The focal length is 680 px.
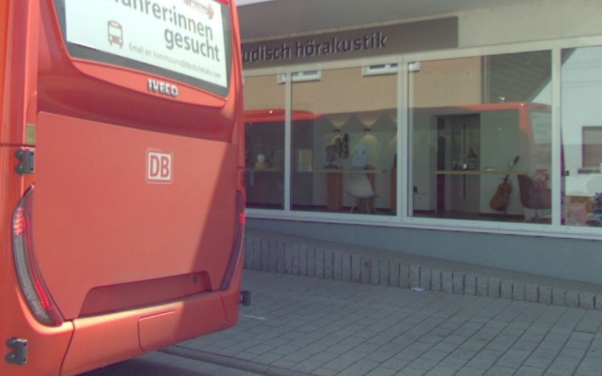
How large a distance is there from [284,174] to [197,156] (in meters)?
1.10

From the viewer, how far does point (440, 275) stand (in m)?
8.74

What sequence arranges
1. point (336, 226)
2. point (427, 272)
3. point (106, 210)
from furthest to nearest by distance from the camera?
1. point (336, 226)
2. point (427, 272)
3. point (106, 210)

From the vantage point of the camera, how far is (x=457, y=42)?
961cm

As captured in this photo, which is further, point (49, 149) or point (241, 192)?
point (241, 192)

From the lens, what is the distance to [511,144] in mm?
13922

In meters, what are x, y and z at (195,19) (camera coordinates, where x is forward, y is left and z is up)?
(4.14, 0.65, 1.01)

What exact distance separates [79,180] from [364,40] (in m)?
7.61

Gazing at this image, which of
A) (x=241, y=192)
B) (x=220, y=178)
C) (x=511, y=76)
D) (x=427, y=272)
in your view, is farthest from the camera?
(x=511, y=76)

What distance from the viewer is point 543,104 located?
13.7 m

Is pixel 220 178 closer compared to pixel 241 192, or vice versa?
pixel 220 178

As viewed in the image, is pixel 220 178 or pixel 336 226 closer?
pixel 220 178

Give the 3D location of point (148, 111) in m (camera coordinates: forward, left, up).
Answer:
(3.73, 0.85, 0.41)

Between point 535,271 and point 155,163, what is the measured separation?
6779 mm

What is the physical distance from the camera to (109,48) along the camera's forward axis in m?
3.29

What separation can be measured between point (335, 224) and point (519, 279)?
8.81 ft

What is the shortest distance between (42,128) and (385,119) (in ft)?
40.8

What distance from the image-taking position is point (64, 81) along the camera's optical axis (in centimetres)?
305

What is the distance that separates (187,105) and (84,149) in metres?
0.98

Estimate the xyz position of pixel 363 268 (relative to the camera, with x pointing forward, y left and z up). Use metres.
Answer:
(9.17, -0.75, -1.00)

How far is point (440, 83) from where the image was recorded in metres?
14.5

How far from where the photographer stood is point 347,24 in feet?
33.5

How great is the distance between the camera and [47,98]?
9.77ft
